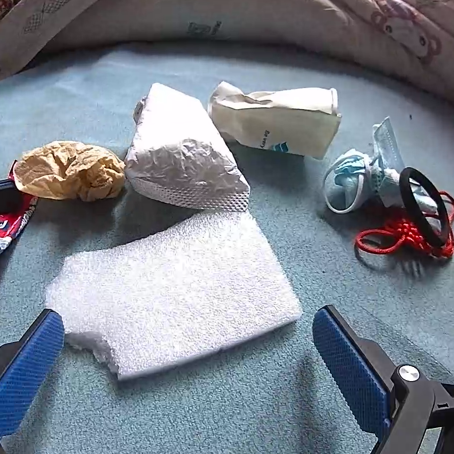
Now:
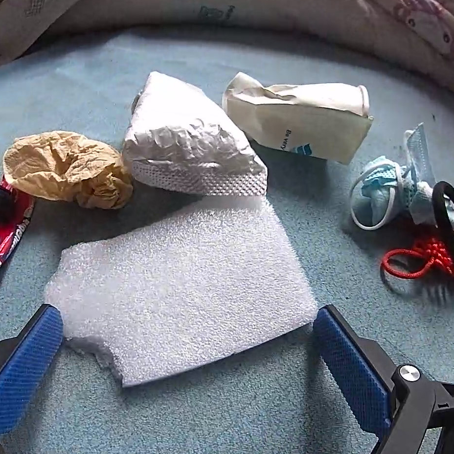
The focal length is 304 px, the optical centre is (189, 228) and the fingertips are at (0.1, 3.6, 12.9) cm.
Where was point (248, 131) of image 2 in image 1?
[231, 135]
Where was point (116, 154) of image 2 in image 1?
[110, 153]
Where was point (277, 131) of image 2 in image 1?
[256, 132]
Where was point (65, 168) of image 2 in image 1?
[65, 169]
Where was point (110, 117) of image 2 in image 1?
[108, 126]
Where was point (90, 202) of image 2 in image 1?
[89, 194]
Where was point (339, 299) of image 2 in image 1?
[316, 272]
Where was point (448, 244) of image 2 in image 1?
[419, 224]
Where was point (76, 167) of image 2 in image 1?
[74, 165]
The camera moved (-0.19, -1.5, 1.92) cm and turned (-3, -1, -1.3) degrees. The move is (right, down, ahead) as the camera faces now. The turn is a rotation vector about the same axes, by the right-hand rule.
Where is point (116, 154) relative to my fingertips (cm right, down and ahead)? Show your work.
Match in image 1: (110, 153)
Lens distortion: too large to triangulate
Estimated depth ≈ 14.9 cm
Right of the camera ≈ -3.7 cm
Down from the camera ≈ -3.8 cm
Offset = (right, down, depth) - fingertips = (-3.7, -3.8, 14.9) - (0.1, 3.6, 12.9) = (-3.8, -7.4, 2.0) cm
Between the fingers? no
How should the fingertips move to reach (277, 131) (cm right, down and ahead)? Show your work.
Match in image 1: (256, 132)
Lens distortion: small
Without the rotation = (256, 132) rotated by (3, 1, 1.3) degrees = (265, 115)
Disparity in y = 115 - 131 = -16 px
Pixels from centre = 115 - 228 = -113 px
Depth = (focal length × move down - pixels from centre × move ahead) / disparity = (304 × (-1.5) - (-113) × 1.92) / (-16) = (-456 - (-216.96)) / (-16) = -239.04 / (-16) = 14.9 cm
Right of the camera ≈ 4.6 cm
Down from the camera ≈ -5.1 cm
Offset = (right, down, depth) - fingertips = (4.6, -5.1, 14.9) - (0.1, 3.6, 12.9) = (4.5, -8.7, 2.0) cm
Between the fingers? no
